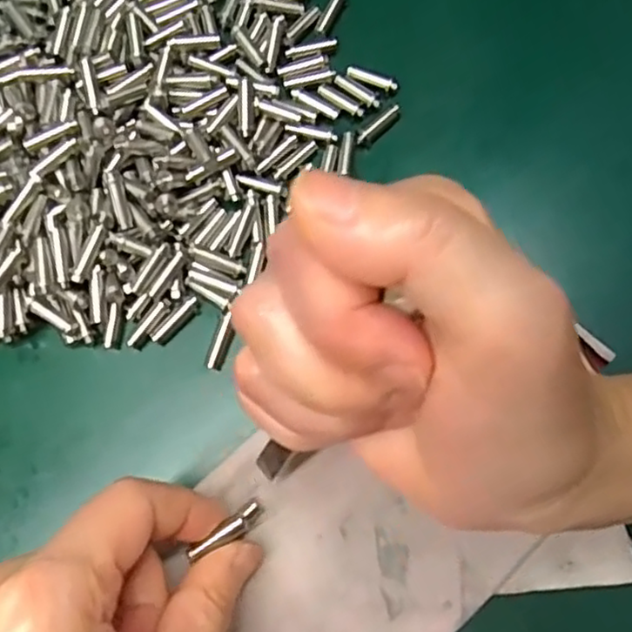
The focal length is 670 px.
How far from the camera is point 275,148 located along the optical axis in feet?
0.824

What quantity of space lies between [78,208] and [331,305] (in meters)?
0.142

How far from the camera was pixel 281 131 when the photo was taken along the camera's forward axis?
252mm

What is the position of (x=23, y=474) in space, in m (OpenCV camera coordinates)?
(-0.104, 0.056, 0.241)

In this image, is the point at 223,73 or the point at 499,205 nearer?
the point at 223,73

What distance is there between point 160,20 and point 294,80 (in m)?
0.062

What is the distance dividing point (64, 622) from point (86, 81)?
0.617ft

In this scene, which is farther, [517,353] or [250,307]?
[250,307]

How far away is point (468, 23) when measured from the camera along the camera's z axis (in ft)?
1.399

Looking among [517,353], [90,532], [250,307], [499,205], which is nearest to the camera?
[517,353]

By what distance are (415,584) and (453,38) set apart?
14.10 inches

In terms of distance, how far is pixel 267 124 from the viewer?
25.3cm

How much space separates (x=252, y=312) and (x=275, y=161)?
0.121 meters

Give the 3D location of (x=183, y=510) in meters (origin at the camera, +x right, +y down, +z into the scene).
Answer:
(-0.038, 0.055, 0.194)

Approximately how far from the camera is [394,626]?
215 millimetres

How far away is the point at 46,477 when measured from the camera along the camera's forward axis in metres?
0.241

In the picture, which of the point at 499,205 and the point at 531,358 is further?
the point at 499,205

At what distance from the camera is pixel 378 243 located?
11.8 cm

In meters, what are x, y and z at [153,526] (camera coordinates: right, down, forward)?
(-0.044, 0.056, 0.184)

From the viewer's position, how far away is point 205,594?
195 mm

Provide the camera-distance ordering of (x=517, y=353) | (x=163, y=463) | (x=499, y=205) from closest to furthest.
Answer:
1. (x=517, y=353)
2. (x=163, y=463)
3. (x=499, y=205)

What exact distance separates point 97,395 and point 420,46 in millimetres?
342

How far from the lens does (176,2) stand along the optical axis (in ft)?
0.876
